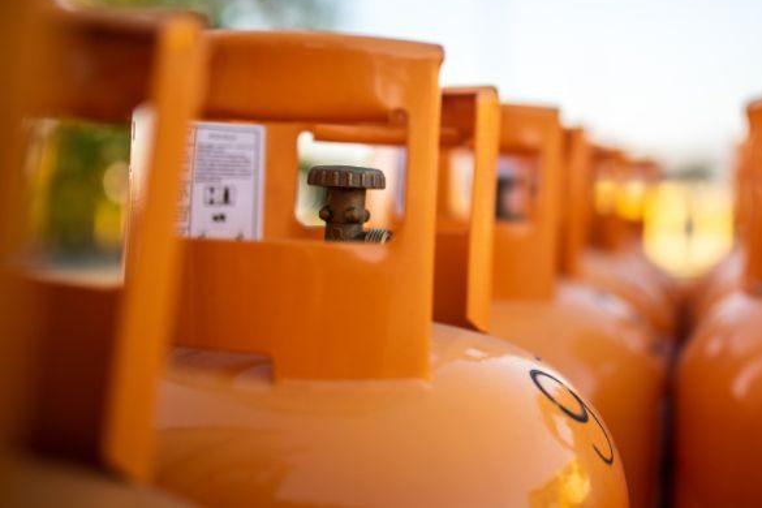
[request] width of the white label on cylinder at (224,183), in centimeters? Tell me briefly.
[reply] The white label on cylinder at (224,183): about 5.1 centimeters.
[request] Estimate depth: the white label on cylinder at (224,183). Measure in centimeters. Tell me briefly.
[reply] Estimated at 69.8 centimeters.
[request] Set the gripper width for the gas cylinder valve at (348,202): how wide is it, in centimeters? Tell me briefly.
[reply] Maybe 5.3 centimeters.
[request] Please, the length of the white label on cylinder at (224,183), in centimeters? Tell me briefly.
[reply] Somewhere around 7.3 centimeters.
